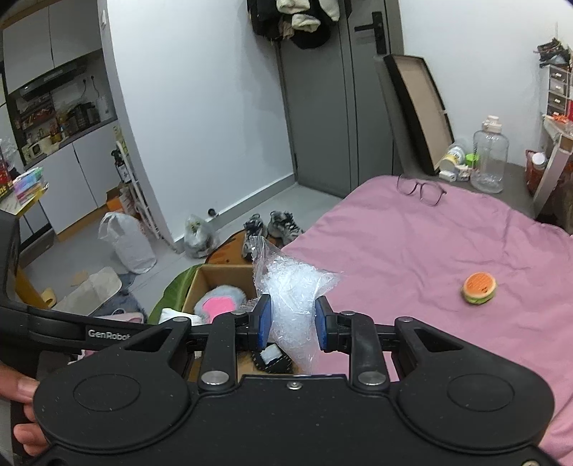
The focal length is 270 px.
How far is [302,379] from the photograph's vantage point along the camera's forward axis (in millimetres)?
58

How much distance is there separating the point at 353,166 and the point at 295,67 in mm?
676

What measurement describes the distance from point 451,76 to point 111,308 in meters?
1.842

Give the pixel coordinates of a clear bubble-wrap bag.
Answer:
[292,287]

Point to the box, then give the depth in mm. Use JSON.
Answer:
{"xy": [218, 274], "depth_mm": 377}

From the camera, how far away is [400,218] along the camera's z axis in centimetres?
54.2

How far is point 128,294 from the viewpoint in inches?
44.38

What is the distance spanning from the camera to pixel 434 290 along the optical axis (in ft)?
1.278

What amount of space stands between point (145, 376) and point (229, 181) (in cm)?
149.4

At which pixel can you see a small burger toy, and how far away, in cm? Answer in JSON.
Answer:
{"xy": [480, 289], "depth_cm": 34.6}

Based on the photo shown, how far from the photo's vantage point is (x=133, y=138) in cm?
100.9

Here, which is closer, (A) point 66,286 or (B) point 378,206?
(B) point 378,206

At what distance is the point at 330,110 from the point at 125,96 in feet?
3.428

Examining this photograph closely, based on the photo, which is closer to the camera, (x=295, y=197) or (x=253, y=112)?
(x=253, y=112)

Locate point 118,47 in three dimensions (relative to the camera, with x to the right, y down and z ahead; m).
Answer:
(-0.763, -0.816, 0.744)

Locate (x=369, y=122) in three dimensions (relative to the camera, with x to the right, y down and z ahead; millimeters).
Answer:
(376, -570, 1220)

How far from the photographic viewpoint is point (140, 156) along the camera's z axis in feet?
3.460

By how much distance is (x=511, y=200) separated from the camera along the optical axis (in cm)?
59.5

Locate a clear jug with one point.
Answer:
[491,158]

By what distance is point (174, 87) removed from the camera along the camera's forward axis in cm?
103.3

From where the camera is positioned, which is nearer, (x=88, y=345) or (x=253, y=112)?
(x=88, y=345)
